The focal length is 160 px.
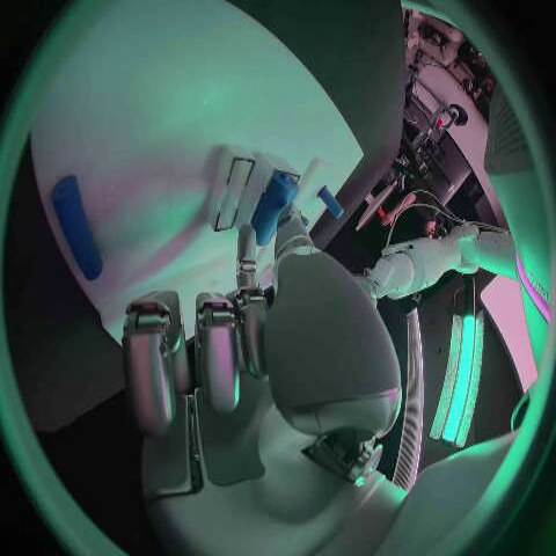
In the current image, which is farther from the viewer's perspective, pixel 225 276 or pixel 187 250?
pixel 225 276

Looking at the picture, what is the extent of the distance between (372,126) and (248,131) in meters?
0.236

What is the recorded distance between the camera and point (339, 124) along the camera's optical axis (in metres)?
0.140

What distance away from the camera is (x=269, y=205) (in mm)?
127

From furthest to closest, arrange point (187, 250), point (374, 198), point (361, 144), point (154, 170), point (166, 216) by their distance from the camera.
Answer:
point (374, 198)
point (361, 144)
point (187, 250)
point (166, 216)
point (154, 170)

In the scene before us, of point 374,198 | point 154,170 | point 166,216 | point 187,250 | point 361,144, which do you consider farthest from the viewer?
point 374,198

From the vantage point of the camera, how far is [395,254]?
1.114ft

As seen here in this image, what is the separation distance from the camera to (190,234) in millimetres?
121

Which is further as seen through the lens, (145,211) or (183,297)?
(183,297)

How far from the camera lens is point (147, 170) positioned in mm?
63

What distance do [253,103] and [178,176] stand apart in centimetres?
6.1

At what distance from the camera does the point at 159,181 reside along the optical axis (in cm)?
7.2

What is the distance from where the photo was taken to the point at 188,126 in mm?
63

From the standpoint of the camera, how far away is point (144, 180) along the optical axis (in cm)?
6.4

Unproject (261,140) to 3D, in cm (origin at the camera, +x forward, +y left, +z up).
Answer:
(10.3, 1.0, 8.4)

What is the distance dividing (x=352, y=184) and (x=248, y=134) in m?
0.330

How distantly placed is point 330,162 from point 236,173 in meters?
0.157

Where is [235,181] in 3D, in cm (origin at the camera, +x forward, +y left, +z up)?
(10.1, 2.7, 5.4)

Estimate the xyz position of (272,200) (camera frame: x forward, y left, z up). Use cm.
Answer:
(12.3, 0.1, 5.0)

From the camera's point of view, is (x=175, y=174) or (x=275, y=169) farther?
(x=275, y=169)

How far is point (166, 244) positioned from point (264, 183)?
0.293 ft

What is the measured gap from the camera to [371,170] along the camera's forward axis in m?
0.357
